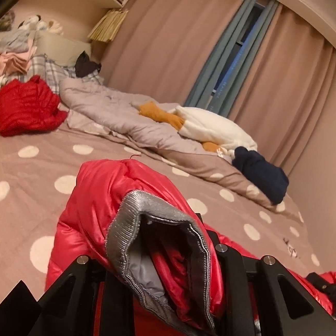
From the camera's viewpoint, is the fluffy white plush toy @ (213, 127) closer in than the spot at (271, 80)?
Answer: yes
From the camera's viewpoint, is the spot at (284, 131) closer in than the spot at (132, 150)?
Answer: no
From the camera's viewpoint, is the spot at (114, 58) closer in than the spot at (166, 237)?
Answer: no
From the camera's viewpoint, is the spot at (166, 62) closer in than the spot at (88, 84)?
Answer: no
Can you measure the fluffy white plush toy @ (213, 127) to the spot at (132, 150)? Roughly is fine.
Answer: about 0.41 m
